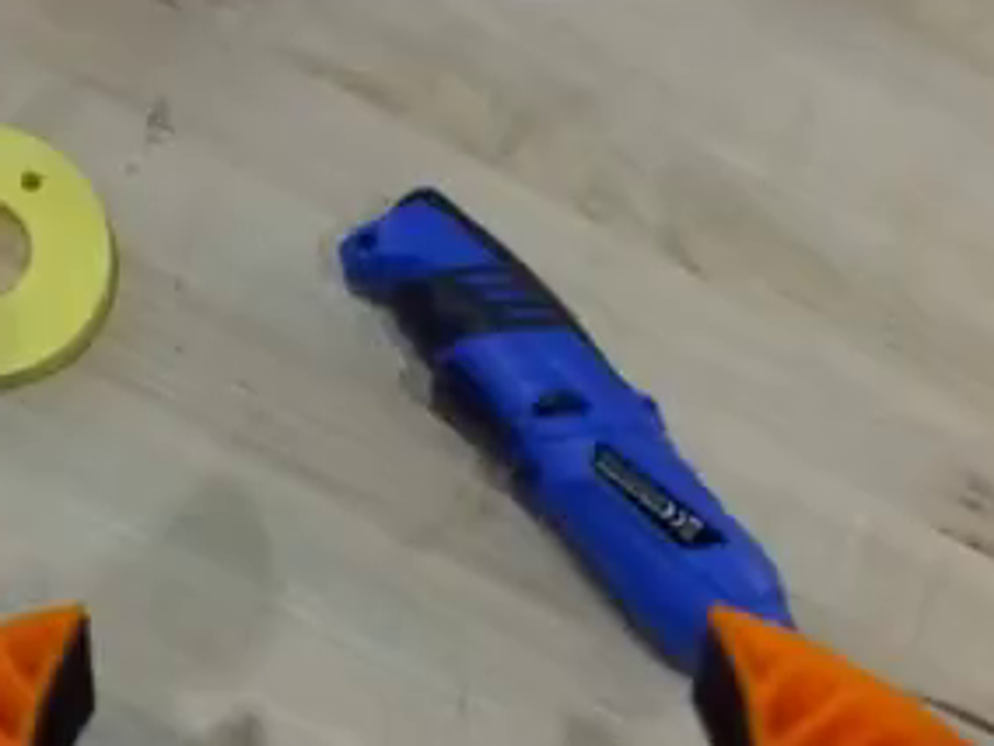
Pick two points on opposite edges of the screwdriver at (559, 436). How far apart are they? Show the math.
Physical span ≈ 5.0 cm
Edges: (510, 478), (625, 381)
Span in the image = sqrt((625 - 510)^2 + (478 - 381)^2) = 150 px
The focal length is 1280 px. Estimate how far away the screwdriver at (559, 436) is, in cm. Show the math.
Depth = focal length * physical span / span in the image = 1280 * 5.0 / 150 = 42.7 cm
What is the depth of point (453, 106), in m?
0.47
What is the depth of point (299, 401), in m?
0.45
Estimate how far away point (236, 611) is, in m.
0.44
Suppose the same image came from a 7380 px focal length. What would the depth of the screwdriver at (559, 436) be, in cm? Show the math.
Depth = focal length * physical span / span in the image = 7380 * 5.0 / 150 = 246.0 cm
